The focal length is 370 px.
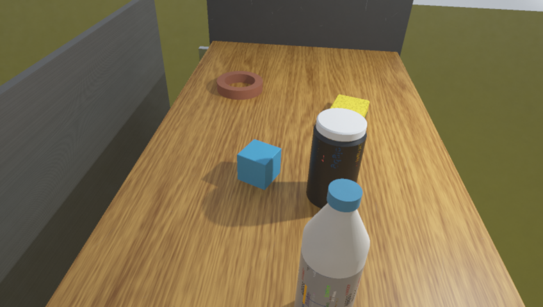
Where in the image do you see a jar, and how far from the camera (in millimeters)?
(335,151), 523 millimeters

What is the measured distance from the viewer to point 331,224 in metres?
0.336

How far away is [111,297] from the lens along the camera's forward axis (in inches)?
18.21

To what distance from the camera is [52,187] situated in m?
0.736

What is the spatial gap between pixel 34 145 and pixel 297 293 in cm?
55.7

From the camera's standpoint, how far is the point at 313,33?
116.7 centimetres

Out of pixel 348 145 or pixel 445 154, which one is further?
pixel 445 154

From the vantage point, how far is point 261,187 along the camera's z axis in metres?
0.632

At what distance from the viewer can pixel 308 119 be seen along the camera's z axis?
0.826 m

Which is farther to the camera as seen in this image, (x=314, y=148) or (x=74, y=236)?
(x=74, y=236)

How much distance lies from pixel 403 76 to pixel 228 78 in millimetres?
480

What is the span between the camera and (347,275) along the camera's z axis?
351 millimetres

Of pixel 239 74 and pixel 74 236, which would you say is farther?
pixel 239 74

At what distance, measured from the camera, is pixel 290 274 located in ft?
1.633

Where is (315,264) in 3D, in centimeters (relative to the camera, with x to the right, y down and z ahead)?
(4.2, 10.5, 35.2)

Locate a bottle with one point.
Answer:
(333,250)

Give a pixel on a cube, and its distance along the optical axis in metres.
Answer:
(259,164), 0.605 metres

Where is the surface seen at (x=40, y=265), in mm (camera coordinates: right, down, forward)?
(-446, 217, 719)

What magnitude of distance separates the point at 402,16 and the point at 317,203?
785 mm

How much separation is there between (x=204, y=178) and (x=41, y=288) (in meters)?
0.406
